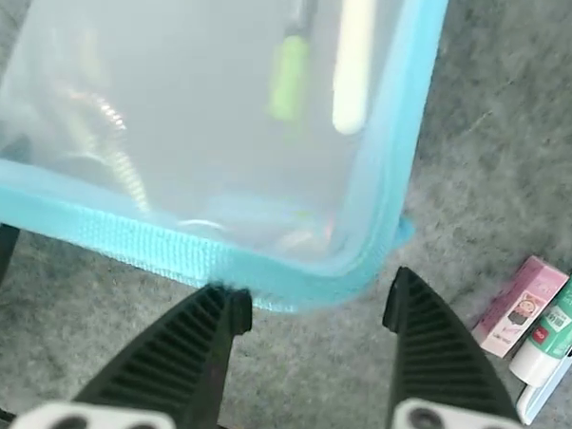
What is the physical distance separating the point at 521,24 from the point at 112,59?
0.20m

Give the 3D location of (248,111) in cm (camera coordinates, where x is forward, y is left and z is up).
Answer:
(20.0, 1.7, 4.8)

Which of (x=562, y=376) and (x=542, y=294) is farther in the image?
(x=562, y=376)

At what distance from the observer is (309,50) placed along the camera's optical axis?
0.20m

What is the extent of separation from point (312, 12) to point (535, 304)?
194 mm

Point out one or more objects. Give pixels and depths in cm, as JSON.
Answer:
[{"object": "pale stick", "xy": [352, 59], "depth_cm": 20.1}, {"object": "pink eraser", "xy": [519, 305], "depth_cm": 23.7}, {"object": "green pen", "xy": [287, 77], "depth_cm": 19.9}, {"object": "pouch", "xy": [199, 126], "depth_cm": 20.1}, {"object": "green-and-white tube", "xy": [551, 336], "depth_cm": 24.2}]

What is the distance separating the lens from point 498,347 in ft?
0.81

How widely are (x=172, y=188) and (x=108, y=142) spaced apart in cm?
3.8

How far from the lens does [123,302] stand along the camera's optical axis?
256 millimetres

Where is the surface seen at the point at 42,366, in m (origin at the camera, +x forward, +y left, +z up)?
(0.271, 0.152, -0.095)

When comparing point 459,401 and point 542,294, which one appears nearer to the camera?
point 459,401

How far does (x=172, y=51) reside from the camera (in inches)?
7.98

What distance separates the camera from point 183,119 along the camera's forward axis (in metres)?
0.20

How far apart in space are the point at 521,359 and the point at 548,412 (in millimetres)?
59

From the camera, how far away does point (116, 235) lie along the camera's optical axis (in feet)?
0.45

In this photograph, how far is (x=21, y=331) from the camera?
0.26 metres

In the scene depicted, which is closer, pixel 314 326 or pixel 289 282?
pixel 289 282

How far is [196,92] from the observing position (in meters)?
0.20
